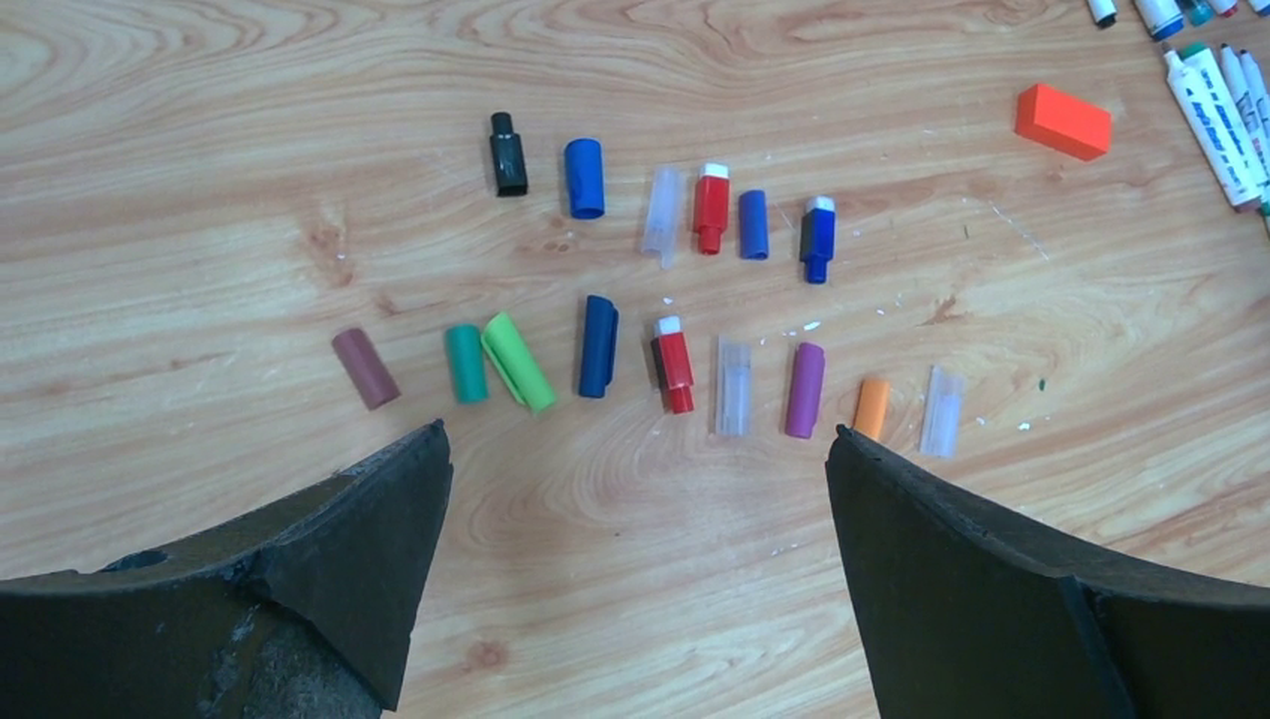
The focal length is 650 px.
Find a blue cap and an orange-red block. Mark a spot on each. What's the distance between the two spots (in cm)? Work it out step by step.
Blue cap: at (584, 161), depth ≈ 27.2 cm
Orange-red block: at (1065, 123), depth ≈ 34.3 cm
Offset in the image plane ≈ 25.4 cm
Depth offset = 34.3 - 27.2 = 7.1 cm
Distance = sqrt(offset in the image plane^2 + depth offset^2) = sqrt(25.4^2 + 7.1^2) = 26.4 cm
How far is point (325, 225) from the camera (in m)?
0.256
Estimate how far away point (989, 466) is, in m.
0.316
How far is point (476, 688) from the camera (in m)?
0.246
